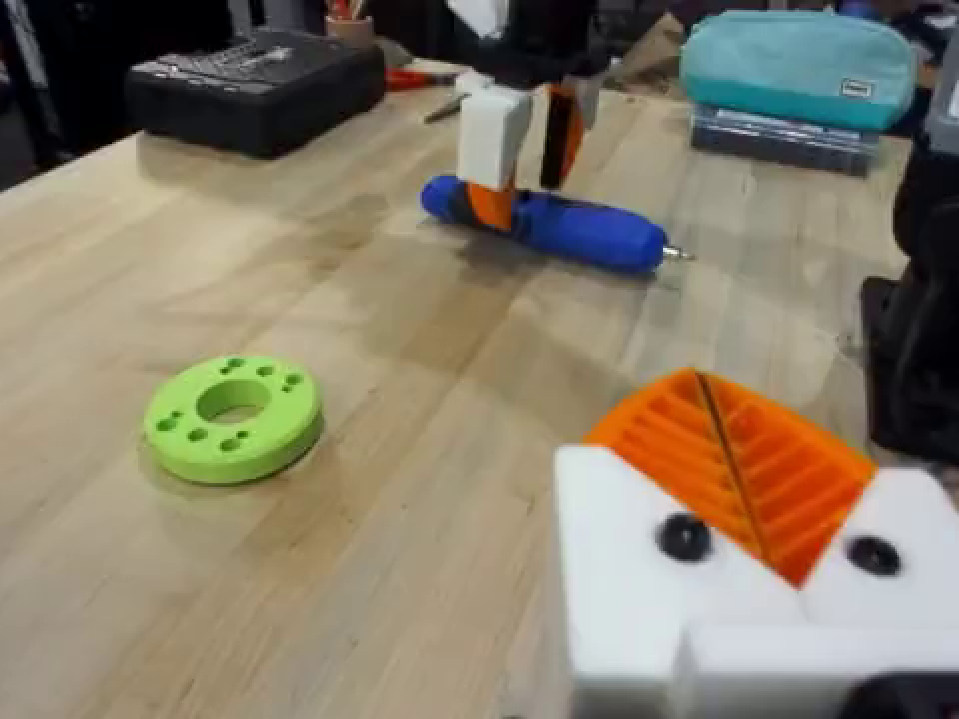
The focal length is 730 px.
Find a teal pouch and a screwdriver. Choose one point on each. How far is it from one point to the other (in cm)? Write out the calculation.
Teal pouch: at (818, 68), depth ≈ 73.4 cm
Screwdriver: at (604, 236), depth ≈ 54.5 cm
Offset across the image ≈ 31.2 cm
Depth offset = 73.4 - 54.5 = 18.9 cm
Straight-line distance = √(offset across the image² + depth offset²) = √(31.2² + 18.9²) = 36.5 cm
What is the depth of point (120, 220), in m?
0.589
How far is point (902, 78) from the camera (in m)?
0.713
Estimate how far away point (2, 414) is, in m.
0.404
